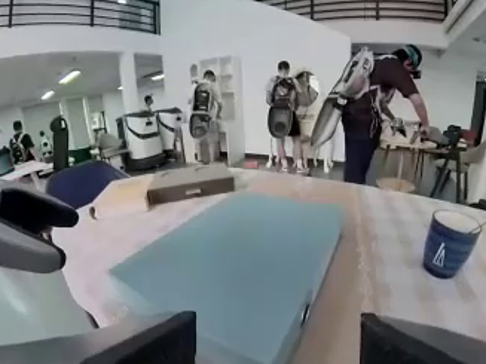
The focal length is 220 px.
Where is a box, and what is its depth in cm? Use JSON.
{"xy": [183, 183], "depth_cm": 59.5}
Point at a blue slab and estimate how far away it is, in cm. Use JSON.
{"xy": [250, 263], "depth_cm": 27.1}
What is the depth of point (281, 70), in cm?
281.9
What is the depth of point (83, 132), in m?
7.19
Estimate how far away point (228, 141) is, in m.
3.73
